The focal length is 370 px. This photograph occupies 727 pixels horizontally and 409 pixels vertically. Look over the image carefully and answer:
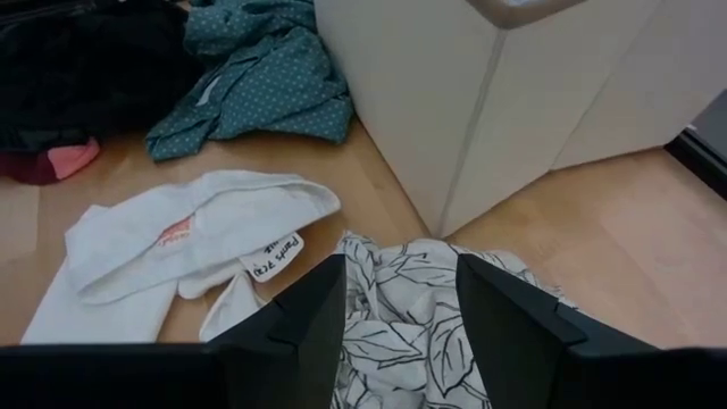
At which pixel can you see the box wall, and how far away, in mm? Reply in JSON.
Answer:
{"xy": [454, 102], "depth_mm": 213}

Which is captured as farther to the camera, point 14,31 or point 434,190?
point 14,31

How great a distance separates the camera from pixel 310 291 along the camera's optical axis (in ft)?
0.258

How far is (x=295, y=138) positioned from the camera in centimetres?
40.3

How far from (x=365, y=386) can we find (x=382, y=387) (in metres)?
0.011

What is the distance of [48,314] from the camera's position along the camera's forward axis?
29.3 cm

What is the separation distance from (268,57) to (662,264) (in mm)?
415

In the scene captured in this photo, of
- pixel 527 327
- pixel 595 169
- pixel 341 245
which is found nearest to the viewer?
pixel 527 327

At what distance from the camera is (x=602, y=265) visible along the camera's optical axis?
1.047 feet

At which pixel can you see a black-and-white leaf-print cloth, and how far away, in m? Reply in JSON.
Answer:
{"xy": [397, 330], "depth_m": 0.236}

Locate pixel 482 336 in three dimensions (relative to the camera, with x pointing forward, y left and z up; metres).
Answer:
(0.087, -0.028, -0.031)

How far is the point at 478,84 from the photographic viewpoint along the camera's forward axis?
187 millimetres

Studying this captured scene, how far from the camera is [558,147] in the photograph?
309 mm

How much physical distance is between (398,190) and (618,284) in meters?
0.208

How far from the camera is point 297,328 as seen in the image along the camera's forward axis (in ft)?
0.206

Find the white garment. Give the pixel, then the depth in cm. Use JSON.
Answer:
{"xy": [193, 227], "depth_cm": 31.5}

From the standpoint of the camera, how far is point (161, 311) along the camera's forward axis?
0.945 ft

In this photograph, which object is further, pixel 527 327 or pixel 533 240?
pixel 533 240

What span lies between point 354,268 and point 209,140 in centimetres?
24.3

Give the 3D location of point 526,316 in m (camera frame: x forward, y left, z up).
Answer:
(0.068, -0.030, -0.020)
